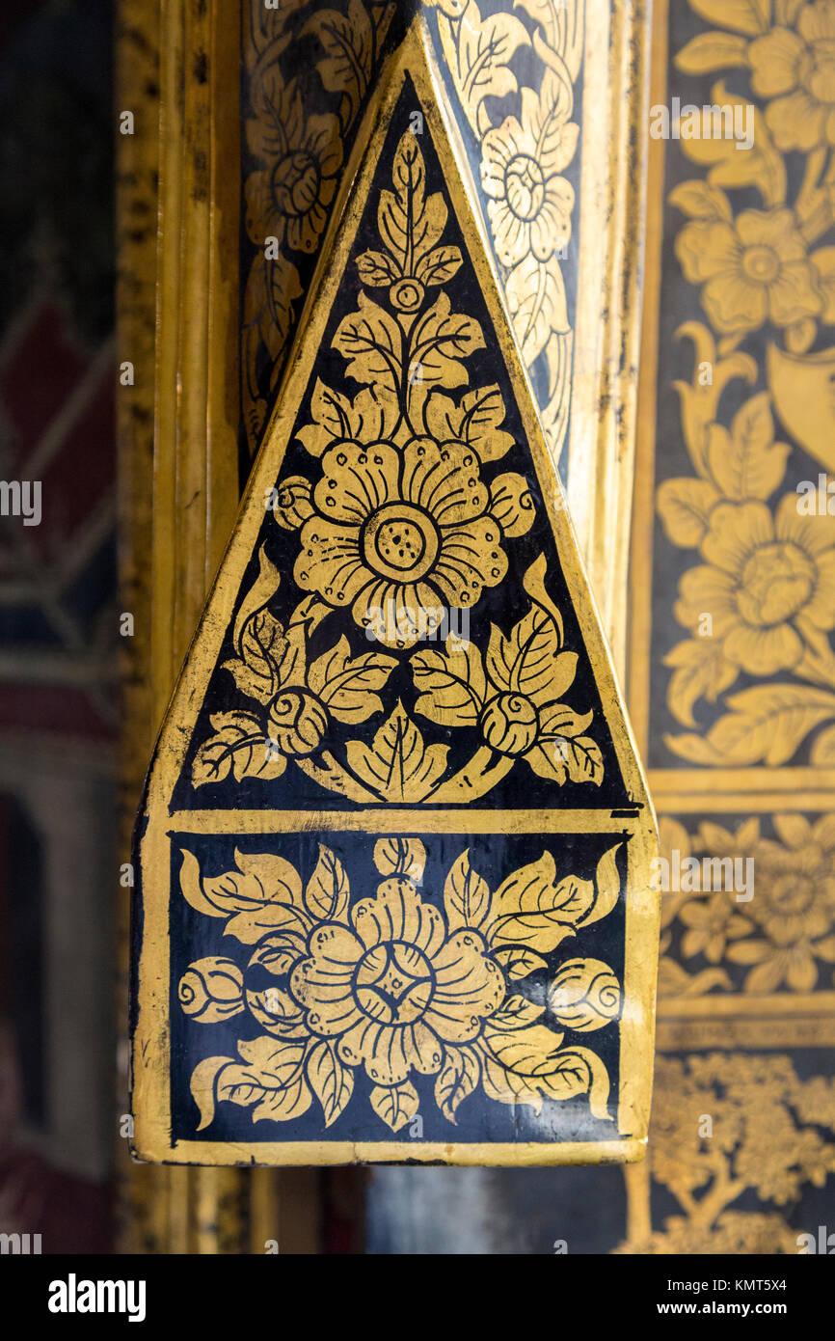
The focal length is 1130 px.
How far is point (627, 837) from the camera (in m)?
0.350
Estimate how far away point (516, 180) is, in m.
0.354
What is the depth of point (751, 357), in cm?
48.7
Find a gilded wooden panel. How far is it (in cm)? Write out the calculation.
Position in the image: (399, 738)
Opposite edges: (384, 1156), (416, 21)
Apparent span = √((416 - 384)² + (1156 - 21)²) = 1135 px
True span ≈ 35.0 cm
Distance from the camera = focal length · true span / apparent span = 1130 · 35.0 / 1135 = 34.8 cm
